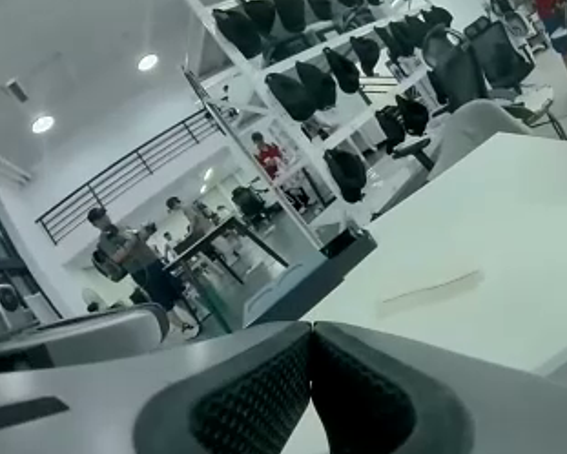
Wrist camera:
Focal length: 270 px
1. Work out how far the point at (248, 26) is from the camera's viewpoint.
105.1 centimeters.
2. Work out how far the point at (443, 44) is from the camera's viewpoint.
100.1 centimeters.
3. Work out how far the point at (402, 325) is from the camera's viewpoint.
37.7 centimeters.
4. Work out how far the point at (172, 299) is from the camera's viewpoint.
293.2 centimeters.
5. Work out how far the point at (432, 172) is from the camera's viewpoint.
111.2 centimeters.
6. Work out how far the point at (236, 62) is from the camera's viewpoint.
109.9 centimeters.
